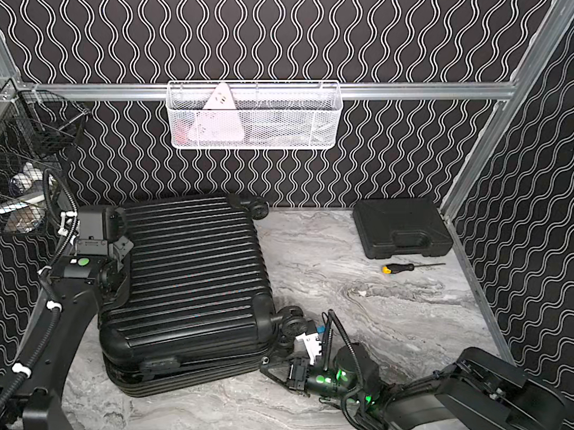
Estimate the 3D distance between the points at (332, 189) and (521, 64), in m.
0.532
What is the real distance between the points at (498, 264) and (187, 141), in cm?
85.4
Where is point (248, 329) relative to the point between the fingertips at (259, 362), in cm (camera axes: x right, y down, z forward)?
-2.3, -7.9, -5.4
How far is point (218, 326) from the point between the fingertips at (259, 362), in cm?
13.0
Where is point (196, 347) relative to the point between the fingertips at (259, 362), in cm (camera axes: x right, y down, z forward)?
-12.2, -4.3, -4.9
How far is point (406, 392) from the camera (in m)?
0.623
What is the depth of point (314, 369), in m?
0.753
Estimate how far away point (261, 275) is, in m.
0.819
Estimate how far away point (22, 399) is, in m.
0.423
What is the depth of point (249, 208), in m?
0.992
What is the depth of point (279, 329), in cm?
77.1
